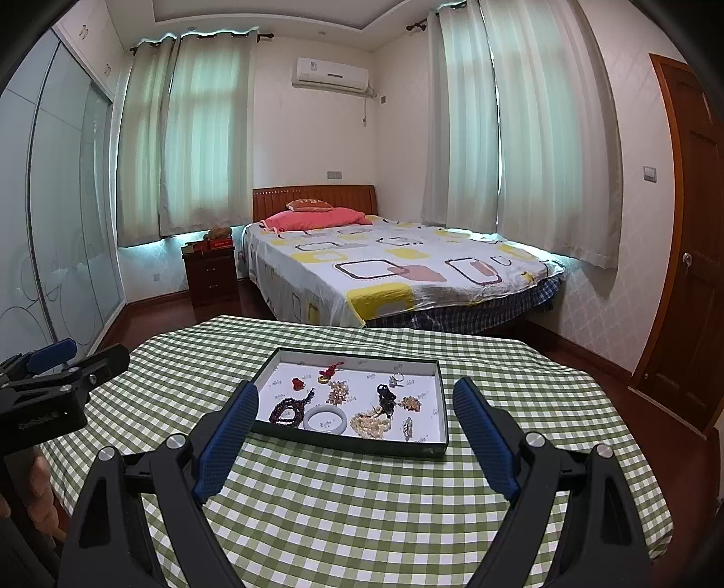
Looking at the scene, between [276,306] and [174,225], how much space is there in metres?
1.48

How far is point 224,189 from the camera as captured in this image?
217.7 cm

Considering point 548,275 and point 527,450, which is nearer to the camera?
point 527,450

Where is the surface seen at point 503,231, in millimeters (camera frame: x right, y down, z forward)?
(1031, -547, 1650)

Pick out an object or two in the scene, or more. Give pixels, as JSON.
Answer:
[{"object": "white bangle", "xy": [325, 421]}]

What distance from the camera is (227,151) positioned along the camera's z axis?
2053mm

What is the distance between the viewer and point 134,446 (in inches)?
12.34

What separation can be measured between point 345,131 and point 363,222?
3.932ft

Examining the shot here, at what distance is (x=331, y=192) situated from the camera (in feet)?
9.03

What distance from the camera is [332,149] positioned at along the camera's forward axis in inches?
103.29

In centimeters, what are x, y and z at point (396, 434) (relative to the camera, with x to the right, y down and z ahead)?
(6.5, 18.9, 39.0)

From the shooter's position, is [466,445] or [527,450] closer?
[527,450]

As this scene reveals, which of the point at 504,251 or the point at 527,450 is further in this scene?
the point at 504,251

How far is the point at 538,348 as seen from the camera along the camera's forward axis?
1.48 meters

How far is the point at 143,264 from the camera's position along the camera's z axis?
2059mm

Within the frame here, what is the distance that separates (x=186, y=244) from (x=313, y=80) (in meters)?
2.05

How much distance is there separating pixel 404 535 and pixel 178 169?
273.4cm

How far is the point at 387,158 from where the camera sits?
268.3cm
